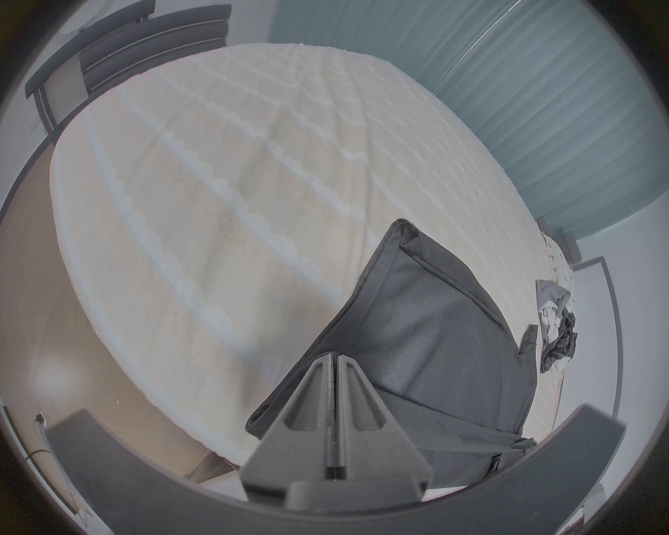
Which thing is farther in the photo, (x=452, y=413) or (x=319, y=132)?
(x=319, y=132)

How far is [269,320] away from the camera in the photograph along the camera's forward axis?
127 mm

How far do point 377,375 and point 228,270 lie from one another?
0.146 meters

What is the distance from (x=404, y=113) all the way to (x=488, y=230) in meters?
0.344

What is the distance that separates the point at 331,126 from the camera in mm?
218

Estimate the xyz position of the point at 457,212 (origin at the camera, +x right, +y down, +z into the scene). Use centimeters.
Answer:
(22.3, -9.9, 27.9)

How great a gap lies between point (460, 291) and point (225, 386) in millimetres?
278

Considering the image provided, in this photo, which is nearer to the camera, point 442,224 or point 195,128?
point 195,128

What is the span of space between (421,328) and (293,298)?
0.424 ft

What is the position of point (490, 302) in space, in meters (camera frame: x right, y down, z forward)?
(0.247, 0.055, 0.227)

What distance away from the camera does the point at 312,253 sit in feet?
0.512

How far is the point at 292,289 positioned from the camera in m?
0.141

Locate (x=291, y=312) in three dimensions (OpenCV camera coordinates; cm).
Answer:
(-3.2, 3.5, 13.5)

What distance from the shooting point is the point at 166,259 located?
10.8cm

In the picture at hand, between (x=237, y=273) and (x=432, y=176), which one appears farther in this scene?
(x=432, y=176)

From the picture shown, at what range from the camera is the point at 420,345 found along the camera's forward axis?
0.161 m

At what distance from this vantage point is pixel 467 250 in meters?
0.256

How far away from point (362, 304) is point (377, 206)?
0.118 metres

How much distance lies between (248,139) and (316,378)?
23.0cm

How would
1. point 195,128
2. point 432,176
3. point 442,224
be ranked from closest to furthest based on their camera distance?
point 195,128
point 442,224
point 432,176

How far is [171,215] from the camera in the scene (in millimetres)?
118

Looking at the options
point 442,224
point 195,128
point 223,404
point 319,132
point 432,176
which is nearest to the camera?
point 223,404

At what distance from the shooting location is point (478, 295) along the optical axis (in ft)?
0.723
